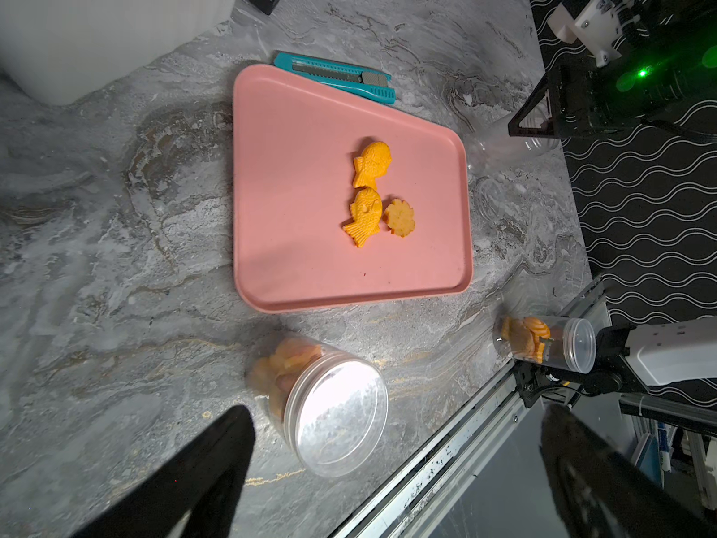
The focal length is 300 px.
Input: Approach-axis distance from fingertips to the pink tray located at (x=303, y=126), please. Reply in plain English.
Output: 270 mm forward.
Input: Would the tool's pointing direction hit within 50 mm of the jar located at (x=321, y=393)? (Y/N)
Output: N
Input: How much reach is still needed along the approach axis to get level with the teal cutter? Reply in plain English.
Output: About 333 mm, forward only.
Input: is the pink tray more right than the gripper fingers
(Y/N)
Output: N
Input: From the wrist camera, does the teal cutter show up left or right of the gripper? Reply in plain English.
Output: I'm going with left.
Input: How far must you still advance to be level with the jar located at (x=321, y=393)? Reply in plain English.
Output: 57 mm or so.
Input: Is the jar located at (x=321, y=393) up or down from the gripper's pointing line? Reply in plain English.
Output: It's down in the gripper's frame.
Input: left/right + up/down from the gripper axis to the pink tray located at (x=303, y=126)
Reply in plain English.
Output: Go 99 mm left and 59 mm up.
